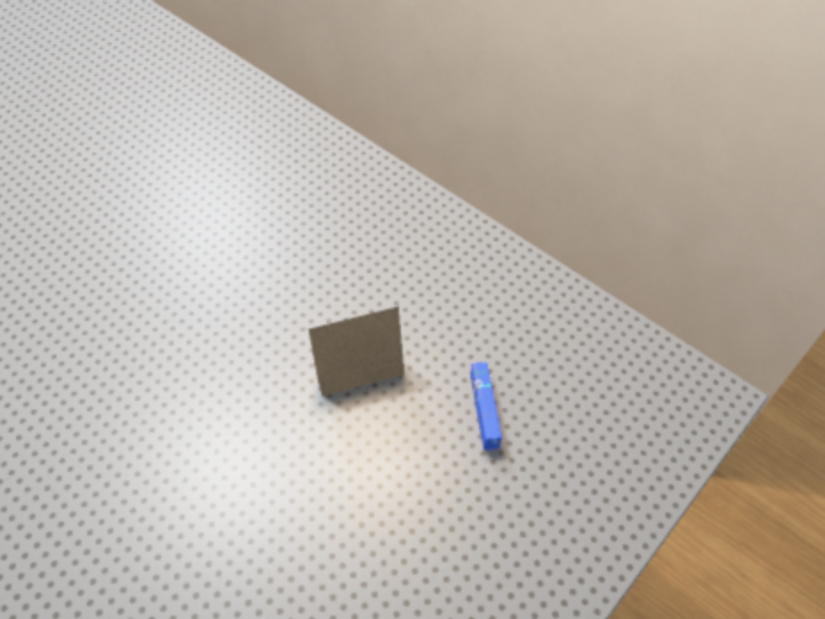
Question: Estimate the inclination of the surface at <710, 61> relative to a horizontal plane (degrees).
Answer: 90 degrees

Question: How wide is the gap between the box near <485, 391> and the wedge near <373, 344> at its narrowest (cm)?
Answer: 6.1 cm

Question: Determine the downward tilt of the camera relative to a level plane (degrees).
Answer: 55 degrees

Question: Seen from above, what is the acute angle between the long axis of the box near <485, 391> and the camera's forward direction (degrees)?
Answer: 7 degrees

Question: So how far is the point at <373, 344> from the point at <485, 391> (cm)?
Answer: 10.9 cm

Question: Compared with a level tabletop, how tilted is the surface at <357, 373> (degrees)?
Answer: 78 degrees

